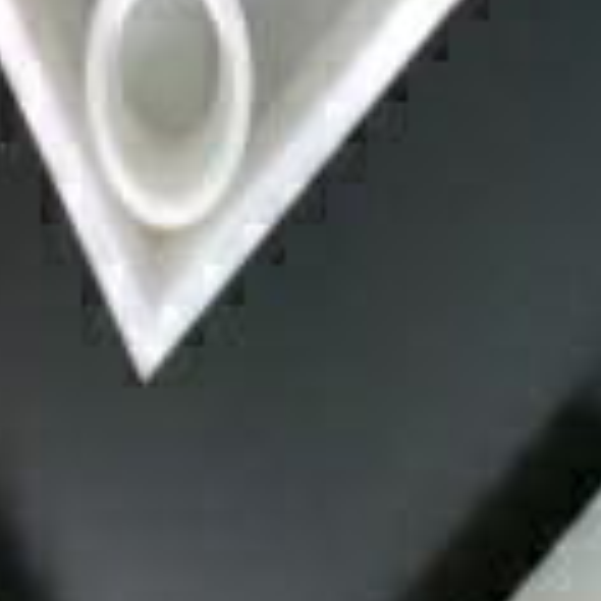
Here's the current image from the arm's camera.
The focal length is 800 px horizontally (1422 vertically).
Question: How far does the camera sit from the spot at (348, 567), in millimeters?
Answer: around 209 millimeters

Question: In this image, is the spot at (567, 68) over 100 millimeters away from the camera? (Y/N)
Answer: Y

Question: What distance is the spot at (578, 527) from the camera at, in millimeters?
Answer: around 211 millimeters

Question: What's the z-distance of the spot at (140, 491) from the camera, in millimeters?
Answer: around 198 millimeters

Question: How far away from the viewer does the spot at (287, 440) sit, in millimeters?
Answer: around 201 millimeters

